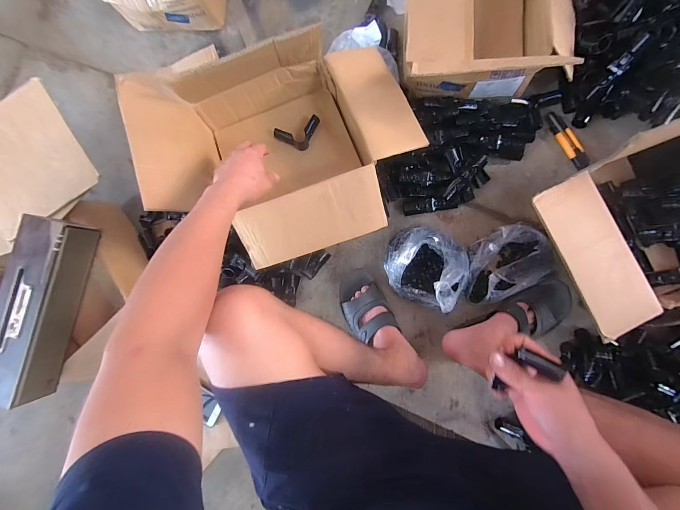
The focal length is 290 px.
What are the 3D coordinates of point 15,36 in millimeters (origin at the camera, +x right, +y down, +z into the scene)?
(-1047, -706, 935)

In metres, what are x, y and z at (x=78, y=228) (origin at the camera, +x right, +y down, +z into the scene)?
(-0.556, -0.056, 0.617)

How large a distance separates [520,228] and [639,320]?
0.261m

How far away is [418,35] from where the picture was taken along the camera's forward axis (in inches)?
25.19

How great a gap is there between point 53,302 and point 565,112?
1.229 meters

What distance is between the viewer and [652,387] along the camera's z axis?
0.555m

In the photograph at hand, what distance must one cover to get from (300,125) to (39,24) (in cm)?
101.1

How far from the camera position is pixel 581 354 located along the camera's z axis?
0.636m

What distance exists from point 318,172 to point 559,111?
2.009ft

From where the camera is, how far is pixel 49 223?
0.589 meters

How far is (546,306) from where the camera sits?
644 millimetres

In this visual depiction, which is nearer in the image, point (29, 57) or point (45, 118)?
point (45, 118)

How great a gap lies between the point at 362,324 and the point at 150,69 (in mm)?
938

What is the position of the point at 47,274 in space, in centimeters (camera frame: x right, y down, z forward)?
(-59.4, 4.1, 58.9)

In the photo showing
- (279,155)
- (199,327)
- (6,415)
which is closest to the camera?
(199,327)

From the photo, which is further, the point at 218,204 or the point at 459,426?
the point at 459,426

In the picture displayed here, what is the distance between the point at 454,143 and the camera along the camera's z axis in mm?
687

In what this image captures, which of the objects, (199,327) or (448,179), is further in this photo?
(448,179)

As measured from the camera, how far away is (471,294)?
68.6 centimetres

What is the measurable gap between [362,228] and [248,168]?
267 millimetres

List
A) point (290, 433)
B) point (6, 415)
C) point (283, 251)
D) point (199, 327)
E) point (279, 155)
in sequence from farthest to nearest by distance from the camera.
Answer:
1. point (6, 415)
2. point (279, 155)
3. point (283, 251)
4. point (290, 433)
5. point (199, 327)

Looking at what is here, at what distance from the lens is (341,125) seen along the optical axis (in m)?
0.689

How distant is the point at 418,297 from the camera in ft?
2.172
